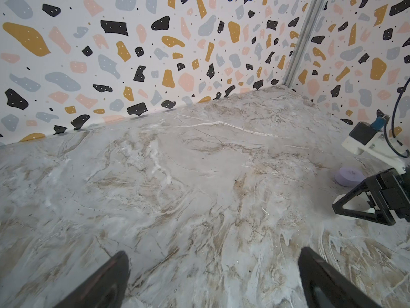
[request] Sideways distance, fingertips to the lavender case at pixel (349, 176)? I need it in centimeters. Number only. Count right as positive.
[reply] 32.3
[request] How far ahead of the fingertips, in the direction they point, is the lavender case at pixel (349, 176)? I need it in centimeters. Number only.
[reply] 27.8
